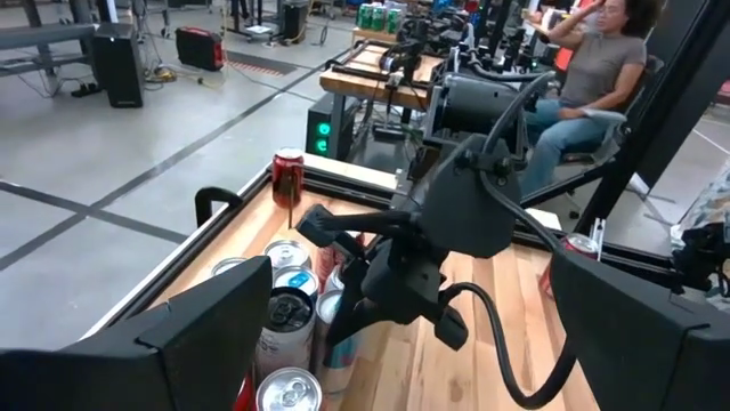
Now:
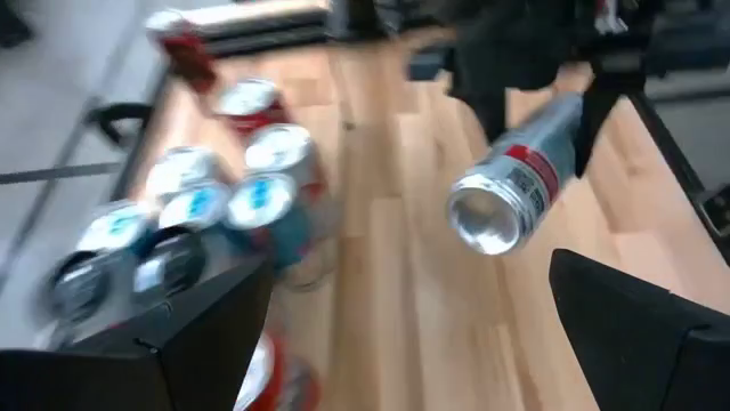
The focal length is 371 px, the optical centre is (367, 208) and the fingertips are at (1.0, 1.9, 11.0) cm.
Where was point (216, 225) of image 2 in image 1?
[309, 300]
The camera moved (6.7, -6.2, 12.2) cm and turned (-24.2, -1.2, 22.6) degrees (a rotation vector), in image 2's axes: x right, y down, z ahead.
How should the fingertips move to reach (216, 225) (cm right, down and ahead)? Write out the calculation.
In image 1: (309, 300)
Lens distortion: small
With the camera's turn undone = (309, 300) rotated by (24.2, 1.2, -22.6) degrees = (326, 158)
Shift in x = 326 - 216 = 110 px
Pixels from centre = 326 - 367 = -41 px
Depth = (focal length × move right - pixels from centre × move ahead) / shift = (371 × 6.7 - (-41) × 12.2) / 110 = (2485.7 - (-500.2)) / 110 = 2985.9 / 110 = 27.1 cm
Right of the camera = (x - centre x) × depth / focal length = (216 - 367) × 27.1 / 371 = -11.0 cm
Down from the camera = (y - centre y) × depth / focal length = (225 - 208) × 27.1 / 371 = 1.2 cm
Offset = (right, down, depth) - fingertips = (-11.0, 1.2, 27.1) - (1.0, 1.9, 11.0) = (-12.0, -0.7, 16.1) cm
Would closing now pinch that exact spot? no
